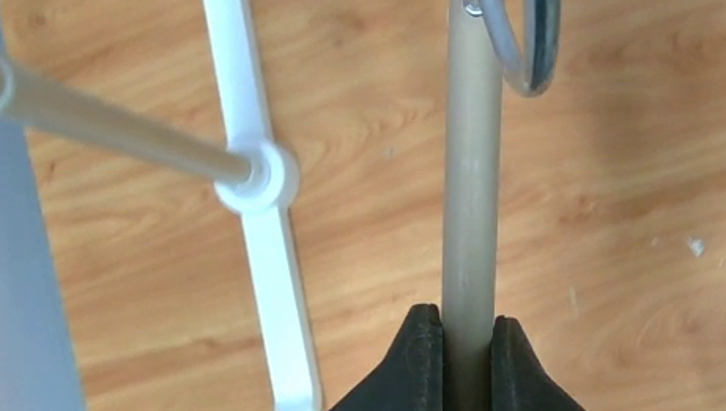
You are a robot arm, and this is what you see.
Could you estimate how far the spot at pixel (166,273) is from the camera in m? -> About 0.558 m.
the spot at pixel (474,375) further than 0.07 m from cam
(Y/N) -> Y.
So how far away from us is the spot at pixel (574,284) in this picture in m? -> About 0.464 m.
